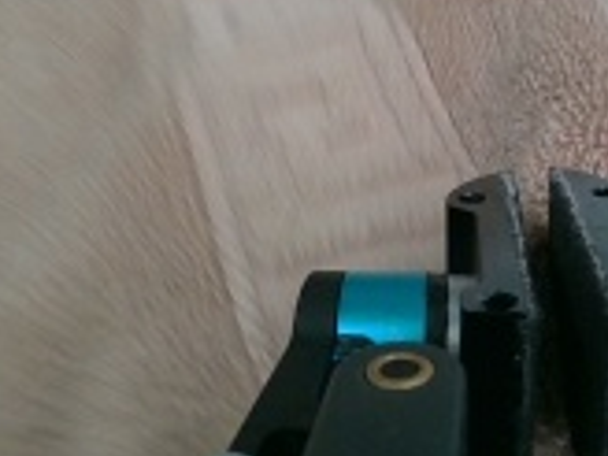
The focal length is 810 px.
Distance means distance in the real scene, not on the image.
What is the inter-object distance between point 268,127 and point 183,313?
46 millimetres

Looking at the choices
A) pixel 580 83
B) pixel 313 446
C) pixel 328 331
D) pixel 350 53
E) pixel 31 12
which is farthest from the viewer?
pixel 31 12

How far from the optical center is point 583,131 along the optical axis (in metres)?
0.160

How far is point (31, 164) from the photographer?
21.0 cm

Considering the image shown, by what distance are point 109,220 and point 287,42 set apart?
0.195ft

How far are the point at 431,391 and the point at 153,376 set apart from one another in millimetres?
113

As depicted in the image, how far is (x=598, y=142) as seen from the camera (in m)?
0.158

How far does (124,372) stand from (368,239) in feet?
0.190

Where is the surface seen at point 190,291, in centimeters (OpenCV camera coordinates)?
(-2.3, 1.3, 17.9)

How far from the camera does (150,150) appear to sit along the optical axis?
198mm

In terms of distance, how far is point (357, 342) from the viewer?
8.9cm

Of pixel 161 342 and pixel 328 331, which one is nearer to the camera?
pixel 328 331

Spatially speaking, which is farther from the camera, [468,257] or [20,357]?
[20,357]

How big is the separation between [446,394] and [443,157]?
0.348 ft

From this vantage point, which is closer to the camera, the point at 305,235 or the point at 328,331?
the point at 328,331

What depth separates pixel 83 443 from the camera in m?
0.172

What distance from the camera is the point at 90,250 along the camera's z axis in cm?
19.2

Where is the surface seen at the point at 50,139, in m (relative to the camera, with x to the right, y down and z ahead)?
(-0.061, -0.022, 0.212)

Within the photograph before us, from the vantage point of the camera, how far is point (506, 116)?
0.168m

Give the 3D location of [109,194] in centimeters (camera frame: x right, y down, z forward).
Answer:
(-4.4, -0.8, 19.7)

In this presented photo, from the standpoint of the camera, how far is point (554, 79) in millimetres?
167

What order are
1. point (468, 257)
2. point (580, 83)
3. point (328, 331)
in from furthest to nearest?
point (580, 83) → point (468, 257) → point (328, 331)
